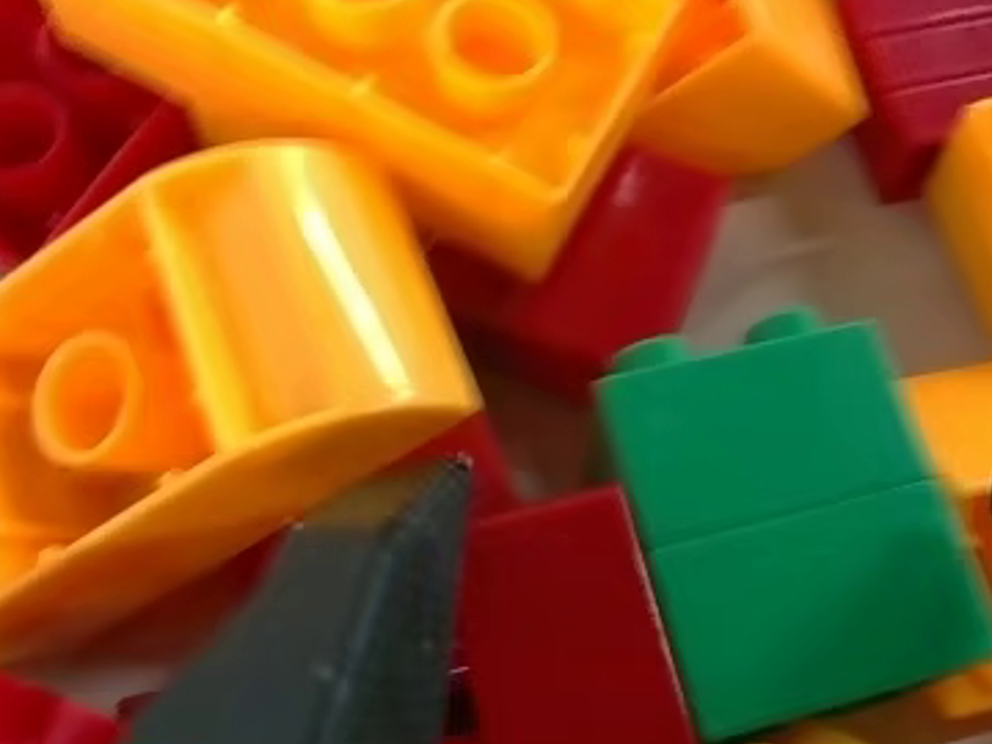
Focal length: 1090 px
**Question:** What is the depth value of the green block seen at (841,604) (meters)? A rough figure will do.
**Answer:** The green block seen at (841,604) sits about 0.10 m away.

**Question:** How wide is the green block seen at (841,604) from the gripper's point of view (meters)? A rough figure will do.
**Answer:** It measures about 0.02 m.

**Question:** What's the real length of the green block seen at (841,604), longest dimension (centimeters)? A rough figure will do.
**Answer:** I'd put the green block seen at (841,604) at 3 cm.

